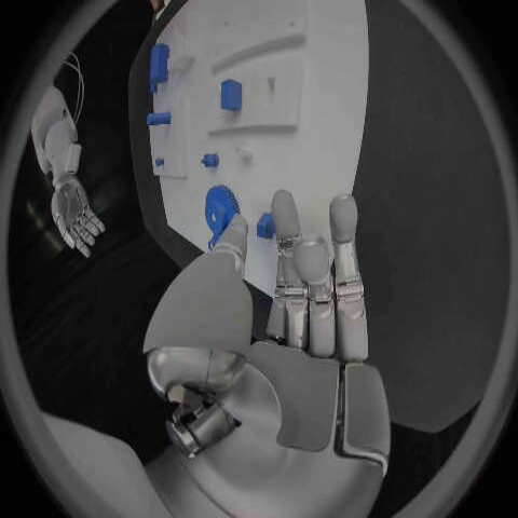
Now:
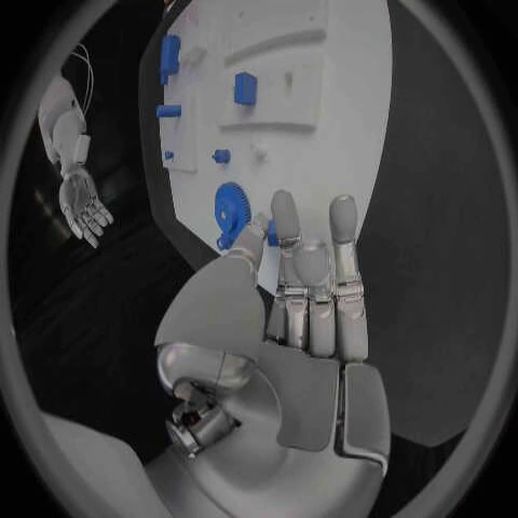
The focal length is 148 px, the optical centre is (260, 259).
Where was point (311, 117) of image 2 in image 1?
[293, 118]
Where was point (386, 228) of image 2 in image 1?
[370, 218]
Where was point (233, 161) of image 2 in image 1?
[222, 164]
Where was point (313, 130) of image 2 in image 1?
[295, 130]
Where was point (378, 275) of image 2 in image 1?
[365, 265]
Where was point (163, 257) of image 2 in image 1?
[156, 265]
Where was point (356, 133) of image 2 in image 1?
[336, 130]
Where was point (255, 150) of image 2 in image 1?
[242, 153]
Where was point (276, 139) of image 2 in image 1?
[262, 141]
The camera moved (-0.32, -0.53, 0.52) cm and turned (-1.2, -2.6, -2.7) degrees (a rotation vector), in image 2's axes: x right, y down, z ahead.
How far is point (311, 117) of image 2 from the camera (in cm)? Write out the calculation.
Same point in image 1: (293, 118)
Lens distortion: too large to triangulate
Estimated depth ≈ 8.8 cm
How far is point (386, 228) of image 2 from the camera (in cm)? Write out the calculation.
Same point in image 1: (370, 218)
Lens distortion: too large to triangulate
Estimated depth ≈ 9.6 cm
